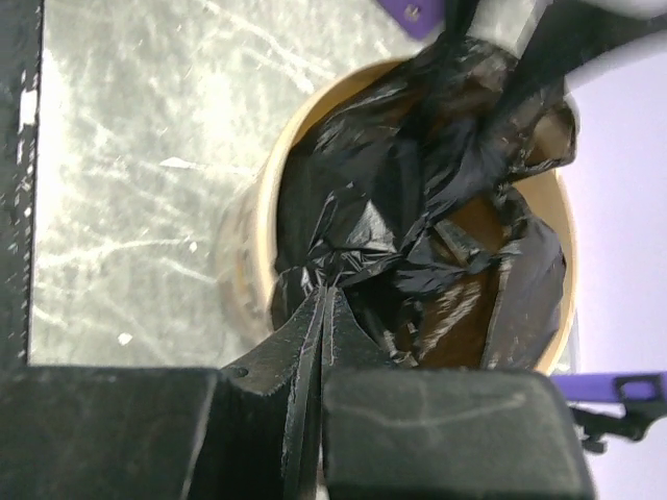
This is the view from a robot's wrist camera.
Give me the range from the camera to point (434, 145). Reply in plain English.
About 21.2 cm.

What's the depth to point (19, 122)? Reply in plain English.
Point (19, 122) sits about 36.0 cm away.

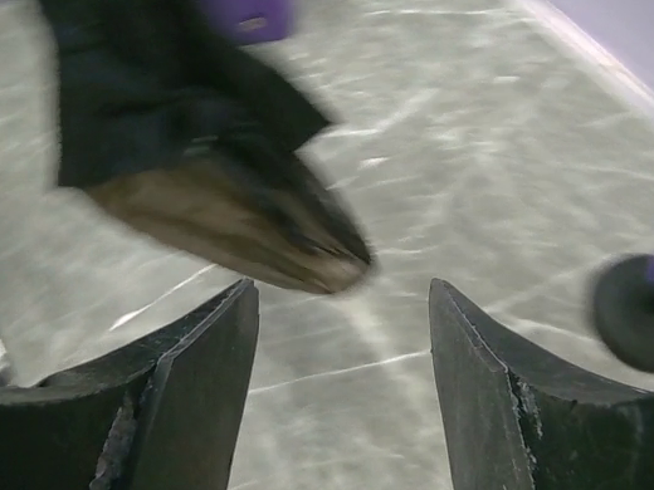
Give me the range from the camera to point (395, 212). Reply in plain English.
About 52.0 cm.

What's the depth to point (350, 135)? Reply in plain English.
Point (350, 135) sits about 56.0 cm away.

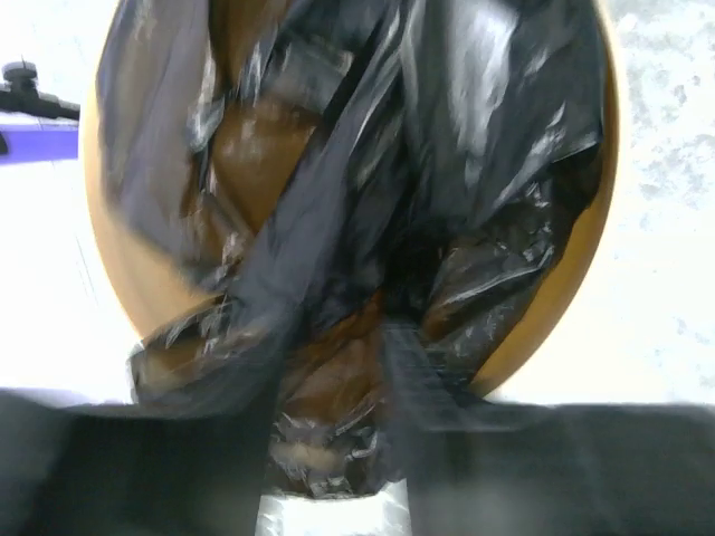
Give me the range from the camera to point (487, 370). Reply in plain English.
About 15.3 cm.

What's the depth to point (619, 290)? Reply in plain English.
Point (619, 290) sits about 34.9 cm away.

